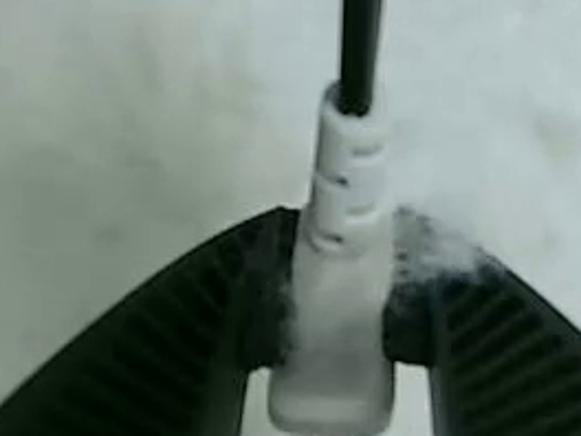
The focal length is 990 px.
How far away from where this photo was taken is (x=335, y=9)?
173mm

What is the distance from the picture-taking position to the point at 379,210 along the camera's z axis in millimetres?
119

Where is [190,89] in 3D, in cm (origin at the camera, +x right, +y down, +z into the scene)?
(-1.8, -2.3, 17.7)

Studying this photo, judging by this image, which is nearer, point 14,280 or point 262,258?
point 262,258

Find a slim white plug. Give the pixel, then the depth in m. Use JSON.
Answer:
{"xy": [329, 355], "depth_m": 0.128}

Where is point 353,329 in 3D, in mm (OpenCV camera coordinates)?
(8, 14, 127)

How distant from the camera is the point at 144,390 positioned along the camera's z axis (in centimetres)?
10.4

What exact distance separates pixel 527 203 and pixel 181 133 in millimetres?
62

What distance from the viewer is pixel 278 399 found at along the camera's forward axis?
5.14 inches

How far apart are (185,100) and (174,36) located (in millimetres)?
12

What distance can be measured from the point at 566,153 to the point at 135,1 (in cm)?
8.1

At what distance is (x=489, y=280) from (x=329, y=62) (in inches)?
2.53

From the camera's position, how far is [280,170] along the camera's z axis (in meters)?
0.174

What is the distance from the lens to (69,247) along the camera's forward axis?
0.589 feet

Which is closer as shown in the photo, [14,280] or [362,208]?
[362,208]

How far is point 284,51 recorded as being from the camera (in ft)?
0.571

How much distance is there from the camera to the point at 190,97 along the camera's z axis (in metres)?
0.177
